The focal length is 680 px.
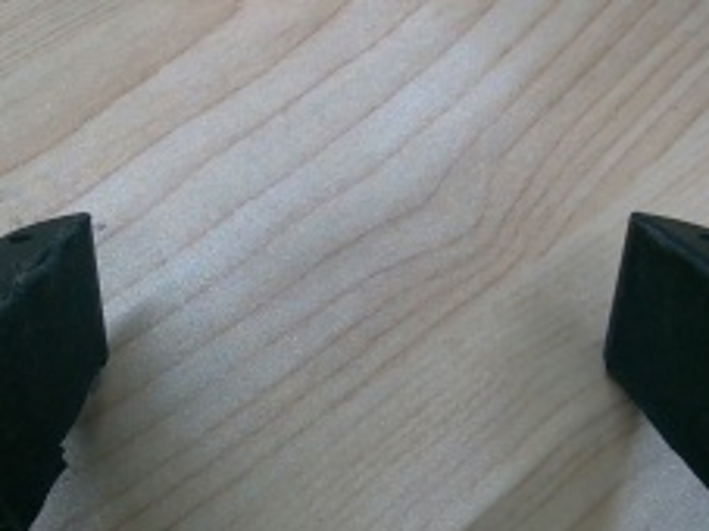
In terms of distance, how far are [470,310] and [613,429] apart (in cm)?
2.6

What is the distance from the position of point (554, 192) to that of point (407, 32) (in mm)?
42

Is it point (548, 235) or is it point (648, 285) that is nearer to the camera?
point (648, 285)

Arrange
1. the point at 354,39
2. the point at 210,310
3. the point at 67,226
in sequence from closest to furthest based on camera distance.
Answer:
1. the point at 67,226
2. the point at 210,310
3. the point at 354,39

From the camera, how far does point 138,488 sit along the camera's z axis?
0.299ft

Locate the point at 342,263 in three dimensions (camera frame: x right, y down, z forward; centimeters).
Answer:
(-0.2, 0.0, 10.8)

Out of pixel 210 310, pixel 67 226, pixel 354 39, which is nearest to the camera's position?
pixel 67 226

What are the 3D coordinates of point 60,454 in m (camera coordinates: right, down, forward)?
(-0.033, 0.022, 0.075)

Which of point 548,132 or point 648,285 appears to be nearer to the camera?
point 648,285

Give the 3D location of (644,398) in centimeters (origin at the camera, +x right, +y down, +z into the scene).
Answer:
(3.6, 1.6, 8.5)

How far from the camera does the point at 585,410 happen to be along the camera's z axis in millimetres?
101

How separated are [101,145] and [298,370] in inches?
2.07

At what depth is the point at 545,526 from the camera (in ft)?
0.31

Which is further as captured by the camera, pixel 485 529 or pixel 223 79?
pixel 223 79

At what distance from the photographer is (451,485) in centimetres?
9.5

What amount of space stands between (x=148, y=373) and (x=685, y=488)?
78 millimetres

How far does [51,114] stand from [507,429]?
3.64 inches

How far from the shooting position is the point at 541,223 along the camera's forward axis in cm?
11.4

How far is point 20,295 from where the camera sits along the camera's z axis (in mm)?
68

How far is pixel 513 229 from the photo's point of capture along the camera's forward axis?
0.11 meters

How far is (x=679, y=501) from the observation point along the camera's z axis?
0.315 feet

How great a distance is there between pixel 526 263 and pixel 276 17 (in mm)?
66

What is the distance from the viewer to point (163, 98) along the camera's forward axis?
0.12 m
